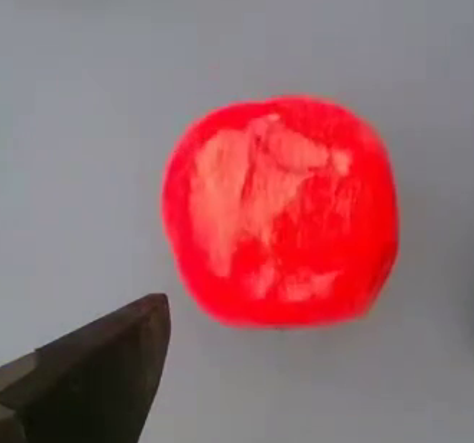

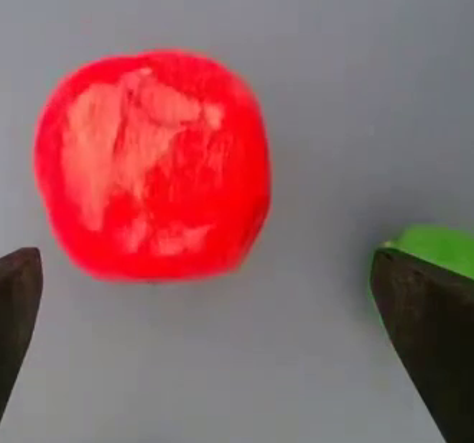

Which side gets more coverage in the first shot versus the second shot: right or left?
left
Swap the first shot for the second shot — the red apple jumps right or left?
left
